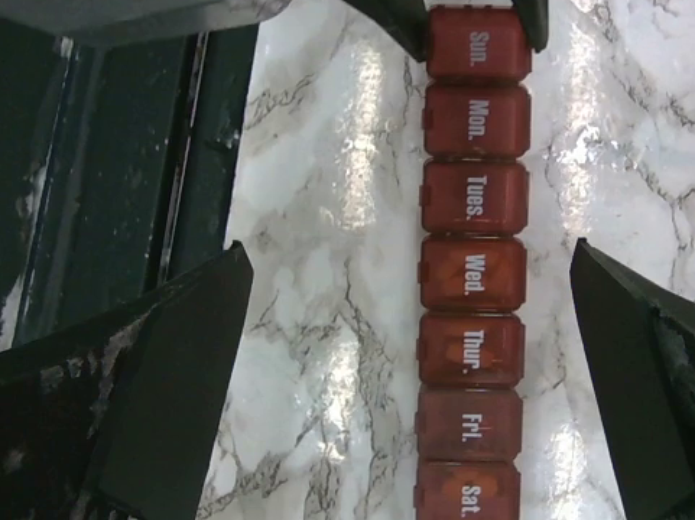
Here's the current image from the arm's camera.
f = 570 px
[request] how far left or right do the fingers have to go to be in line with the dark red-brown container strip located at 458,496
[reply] 0.6 in right
